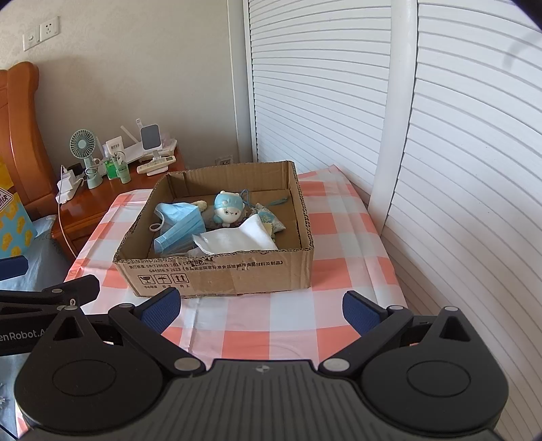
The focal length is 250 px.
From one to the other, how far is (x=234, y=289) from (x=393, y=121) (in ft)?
1.16

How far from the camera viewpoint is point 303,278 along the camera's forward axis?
1.016 feet

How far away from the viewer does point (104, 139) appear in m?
0.85

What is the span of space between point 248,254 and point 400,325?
216mm

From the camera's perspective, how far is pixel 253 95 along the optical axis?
3.065ft

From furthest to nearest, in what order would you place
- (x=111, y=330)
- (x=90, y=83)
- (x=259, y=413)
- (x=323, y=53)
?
(x=90, y=83) → (x=323, y=53) → (x=111, y=330) → (x=259, y=413)

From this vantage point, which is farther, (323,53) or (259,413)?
(323,53)

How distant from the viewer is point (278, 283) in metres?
0.32

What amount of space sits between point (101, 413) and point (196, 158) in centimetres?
115.6

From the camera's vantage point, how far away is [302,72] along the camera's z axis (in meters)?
0.58

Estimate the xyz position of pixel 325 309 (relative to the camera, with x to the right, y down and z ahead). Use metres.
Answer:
(0.081, 0.097, 0.305)

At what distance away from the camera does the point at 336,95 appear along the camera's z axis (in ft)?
1.63

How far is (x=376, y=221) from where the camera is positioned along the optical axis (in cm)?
45.9

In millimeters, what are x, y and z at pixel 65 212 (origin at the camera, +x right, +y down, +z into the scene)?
(-653, -68, 644)

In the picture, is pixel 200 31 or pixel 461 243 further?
pixel 200 31

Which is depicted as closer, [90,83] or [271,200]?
[271,200]

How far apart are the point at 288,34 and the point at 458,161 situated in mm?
588

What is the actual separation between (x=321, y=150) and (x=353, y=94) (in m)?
0.20

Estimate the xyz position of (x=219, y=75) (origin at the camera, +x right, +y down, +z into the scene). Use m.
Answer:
(-0.178, -0.653, 0.893)

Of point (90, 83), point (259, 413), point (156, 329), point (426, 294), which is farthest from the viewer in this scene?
point (90, 83)

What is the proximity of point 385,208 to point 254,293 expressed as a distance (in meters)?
0.29

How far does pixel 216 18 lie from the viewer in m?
0.72

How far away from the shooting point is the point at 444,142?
0.27m
